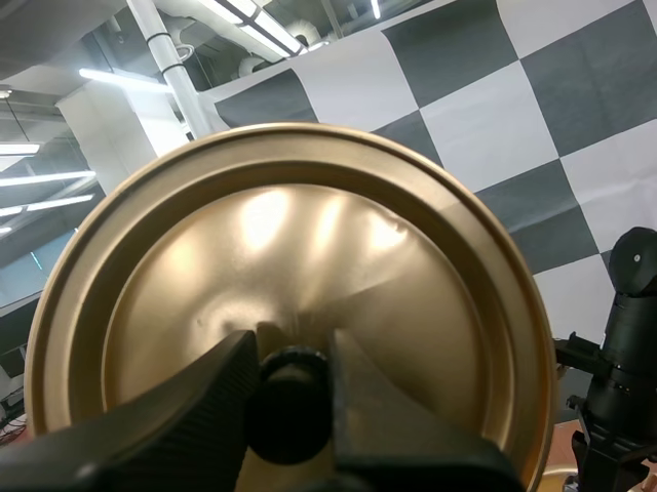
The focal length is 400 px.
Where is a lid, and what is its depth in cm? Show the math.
Pixel: (285, 231)
Edge pixels: (56, 266), (545, 319)
Size in pixels = sqrt((545 - 56)^2 + (319 - 266)^2) = 492 px
True size: about 17.5 cm
Depth = focal length * true size / size in pixels = 400 * 17.5 / 492 = 14.2 cm
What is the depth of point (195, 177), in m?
0.148
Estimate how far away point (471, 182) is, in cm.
62.6
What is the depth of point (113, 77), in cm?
386.0
